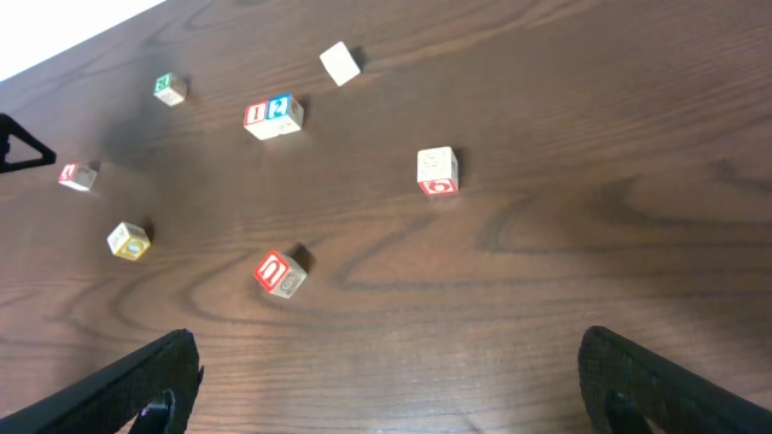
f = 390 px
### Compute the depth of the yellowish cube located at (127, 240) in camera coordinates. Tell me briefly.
The depth is 45.6 centimeters.

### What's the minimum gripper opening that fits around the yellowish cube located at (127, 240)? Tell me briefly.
About 4.2 centimeters, judging by the image.

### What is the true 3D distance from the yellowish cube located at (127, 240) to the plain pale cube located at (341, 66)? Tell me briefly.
That's roughly 32.2 centimeters.

